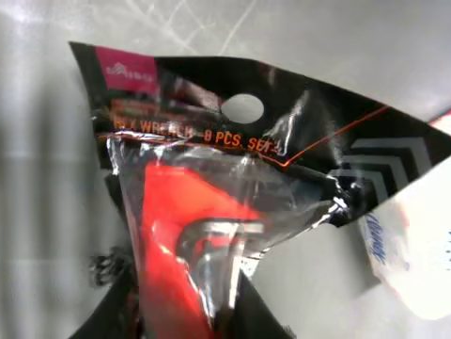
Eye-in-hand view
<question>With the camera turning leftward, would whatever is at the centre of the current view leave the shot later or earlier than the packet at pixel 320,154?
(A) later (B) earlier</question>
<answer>A</answer>
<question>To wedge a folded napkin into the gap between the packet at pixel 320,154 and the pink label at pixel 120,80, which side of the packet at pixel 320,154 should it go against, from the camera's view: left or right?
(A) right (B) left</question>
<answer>B</answer>
